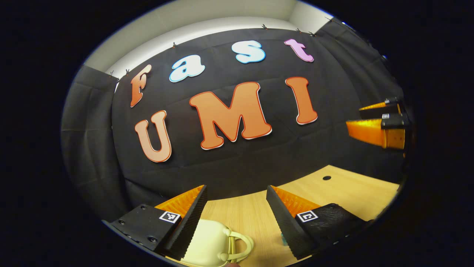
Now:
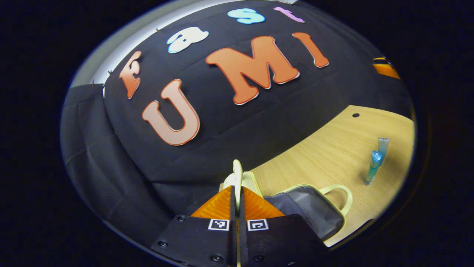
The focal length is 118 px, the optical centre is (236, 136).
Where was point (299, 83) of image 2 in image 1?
[269, 140]
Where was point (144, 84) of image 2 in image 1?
[143, 101]
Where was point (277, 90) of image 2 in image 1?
[243, 144]
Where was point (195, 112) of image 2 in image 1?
[170, 143]
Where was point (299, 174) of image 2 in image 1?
[237, 218]
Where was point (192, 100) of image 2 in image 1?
[171, 132]
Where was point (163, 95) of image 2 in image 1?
[152, 119]
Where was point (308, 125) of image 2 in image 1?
[269, 179]
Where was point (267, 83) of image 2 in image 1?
[234, 136]
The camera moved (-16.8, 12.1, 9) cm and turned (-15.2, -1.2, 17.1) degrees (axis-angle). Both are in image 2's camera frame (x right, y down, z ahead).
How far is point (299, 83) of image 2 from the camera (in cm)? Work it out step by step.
Match in image 1: (269, 140)
Lens distortion: too large to triangulate
Estimated depth ≈ 51.0 cm
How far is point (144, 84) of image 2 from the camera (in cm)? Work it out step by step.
Match in image 1: (143, 101)
Lens distortion: too large to triangulate
Estimated depth ≈ 46.5 cm
